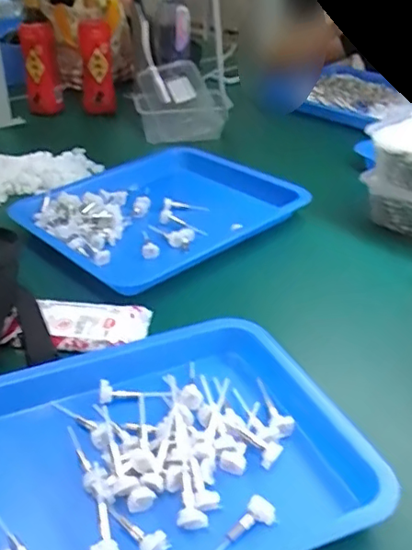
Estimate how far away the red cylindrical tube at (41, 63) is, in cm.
111.0
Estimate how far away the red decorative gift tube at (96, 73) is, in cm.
112.0
